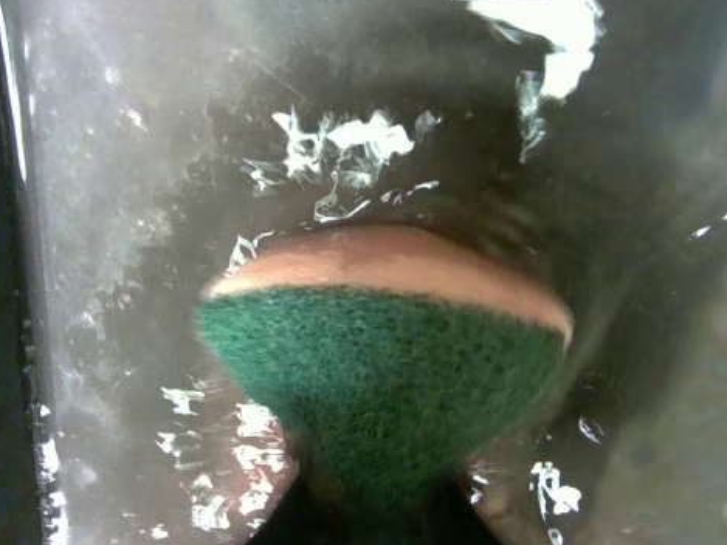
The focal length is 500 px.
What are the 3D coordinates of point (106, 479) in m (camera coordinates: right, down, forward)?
(-0.062, 0.050, 0.123)

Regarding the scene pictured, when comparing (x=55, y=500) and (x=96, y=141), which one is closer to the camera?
(x=96, y=141)

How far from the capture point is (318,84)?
87 mm

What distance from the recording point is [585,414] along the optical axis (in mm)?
98

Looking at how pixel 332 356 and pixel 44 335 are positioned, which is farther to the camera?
pixel 44 335

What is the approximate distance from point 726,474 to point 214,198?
114mm

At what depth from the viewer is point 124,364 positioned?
0.112 m

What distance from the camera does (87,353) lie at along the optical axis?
0.112 meters

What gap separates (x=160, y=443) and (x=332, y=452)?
0.062 m

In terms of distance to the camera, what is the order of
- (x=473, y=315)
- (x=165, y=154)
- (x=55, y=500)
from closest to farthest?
(x=473, y=315) → (x=165, y=154) → (x=55, y=500)

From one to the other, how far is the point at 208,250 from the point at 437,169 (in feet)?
0.155

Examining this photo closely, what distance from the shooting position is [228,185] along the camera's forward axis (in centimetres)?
9.5

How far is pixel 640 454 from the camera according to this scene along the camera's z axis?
3.91 inches

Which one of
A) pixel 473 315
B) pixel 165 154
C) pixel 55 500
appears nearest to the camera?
pixel 473 315

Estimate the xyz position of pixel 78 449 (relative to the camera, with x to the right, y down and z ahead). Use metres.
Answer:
(-0.068, 0.042, 0.121)

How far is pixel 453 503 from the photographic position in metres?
0.064

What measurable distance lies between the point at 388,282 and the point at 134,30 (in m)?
0.065

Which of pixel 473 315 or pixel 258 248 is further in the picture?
pixel 258 248

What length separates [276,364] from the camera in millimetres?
76

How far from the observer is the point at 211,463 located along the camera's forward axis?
0.382 ft

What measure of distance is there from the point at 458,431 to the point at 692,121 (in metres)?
0.062

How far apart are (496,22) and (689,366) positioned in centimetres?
7.1

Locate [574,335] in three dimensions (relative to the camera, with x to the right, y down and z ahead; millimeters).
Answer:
(40, 12, 94)
